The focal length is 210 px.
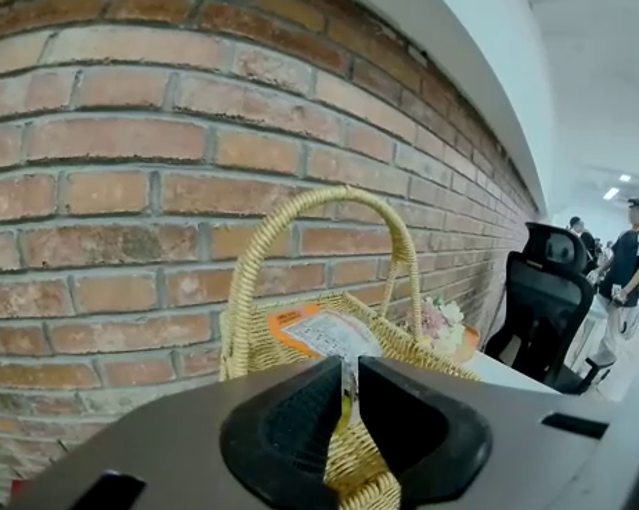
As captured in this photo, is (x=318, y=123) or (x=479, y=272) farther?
(x=479, y=272)

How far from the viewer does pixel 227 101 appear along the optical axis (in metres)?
0.21

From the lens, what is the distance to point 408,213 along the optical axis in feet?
1.39

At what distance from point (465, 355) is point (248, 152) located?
1.930ft

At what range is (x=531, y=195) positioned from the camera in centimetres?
112.7

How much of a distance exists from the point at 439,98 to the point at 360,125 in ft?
0.92

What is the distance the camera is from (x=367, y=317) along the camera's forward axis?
22.6 centimetres

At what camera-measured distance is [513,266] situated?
2.444ft

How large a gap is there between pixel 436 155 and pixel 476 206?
340 mm

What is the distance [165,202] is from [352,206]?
0.27 m

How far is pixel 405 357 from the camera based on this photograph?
0.17 metres

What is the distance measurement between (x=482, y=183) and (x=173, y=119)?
0.85 meters

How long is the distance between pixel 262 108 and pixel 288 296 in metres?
0.27

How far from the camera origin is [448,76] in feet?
1.17

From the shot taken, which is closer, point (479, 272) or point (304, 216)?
point (304, 216)

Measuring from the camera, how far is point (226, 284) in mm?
272

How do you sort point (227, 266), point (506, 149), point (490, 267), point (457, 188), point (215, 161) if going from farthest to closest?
point (490, 267) > point (506, 149) > point (457, 188) > point (227, 266) > point (215, 161)

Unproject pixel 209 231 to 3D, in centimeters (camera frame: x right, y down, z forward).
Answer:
(-13.6, -2.9, 24.7)

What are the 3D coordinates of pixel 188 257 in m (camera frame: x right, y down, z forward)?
(-0.161, 0.003, 0.242)

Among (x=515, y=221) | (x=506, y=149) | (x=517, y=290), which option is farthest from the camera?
(x=515, y=221)

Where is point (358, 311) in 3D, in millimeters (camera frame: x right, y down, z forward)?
(46, 67, 237)

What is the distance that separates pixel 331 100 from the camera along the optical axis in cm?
27.4

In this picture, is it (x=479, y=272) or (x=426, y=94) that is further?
(x=479, y=272)
